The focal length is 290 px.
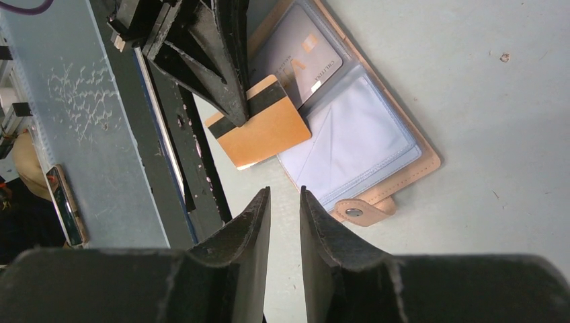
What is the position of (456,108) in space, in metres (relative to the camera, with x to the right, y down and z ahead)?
(0.097, -0.031, 0.165)

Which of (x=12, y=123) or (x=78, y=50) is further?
(x=12, y=123)

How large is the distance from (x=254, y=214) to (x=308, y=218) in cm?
2.0

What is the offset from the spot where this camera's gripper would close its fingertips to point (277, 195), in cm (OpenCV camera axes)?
(-0.7, 1.3, 11.0)

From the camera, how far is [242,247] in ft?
0.253

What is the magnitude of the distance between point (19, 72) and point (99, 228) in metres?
0.382

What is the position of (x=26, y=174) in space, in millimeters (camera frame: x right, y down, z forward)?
(-612, 31, 672)

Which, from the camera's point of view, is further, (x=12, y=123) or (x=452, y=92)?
(x=12, y=123)

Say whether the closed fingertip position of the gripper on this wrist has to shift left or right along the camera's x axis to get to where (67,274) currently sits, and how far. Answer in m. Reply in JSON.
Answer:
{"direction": "left", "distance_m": 0.022}

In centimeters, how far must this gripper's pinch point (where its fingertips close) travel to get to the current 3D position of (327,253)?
7.9

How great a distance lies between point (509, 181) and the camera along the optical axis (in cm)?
15.8

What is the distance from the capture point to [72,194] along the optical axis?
1.844ft

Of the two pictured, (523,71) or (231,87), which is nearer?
(523,71)

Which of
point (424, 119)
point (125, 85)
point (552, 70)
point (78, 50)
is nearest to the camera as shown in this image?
point (552, 70)

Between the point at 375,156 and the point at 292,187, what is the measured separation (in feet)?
0.271

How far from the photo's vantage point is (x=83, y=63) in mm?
418

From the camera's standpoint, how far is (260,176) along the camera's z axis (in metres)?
0.267

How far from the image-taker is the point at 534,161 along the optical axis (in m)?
0.150

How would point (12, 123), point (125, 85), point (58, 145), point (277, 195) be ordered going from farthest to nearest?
point (12, 123), point (58, 145), point (125, 85), point (277, 195)

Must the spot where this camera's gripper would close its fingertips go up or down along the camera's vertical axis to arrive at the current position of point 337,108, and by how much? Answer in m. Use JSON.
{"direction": "up", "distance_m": 0.053}

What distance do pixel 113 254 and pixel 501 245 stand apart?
200mm

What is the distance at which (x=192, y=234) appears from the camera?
1.135 feet

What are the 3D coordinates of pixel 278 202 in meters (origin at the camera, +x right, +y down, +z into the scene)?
(-0.008, 0.036, 0.261)

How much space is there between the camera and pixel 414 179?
18.4cm

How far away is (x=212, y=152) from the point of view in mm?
299

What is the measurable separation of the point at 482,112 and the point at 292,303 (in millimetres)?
228

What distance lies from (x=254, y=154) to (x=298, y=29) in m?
0.101
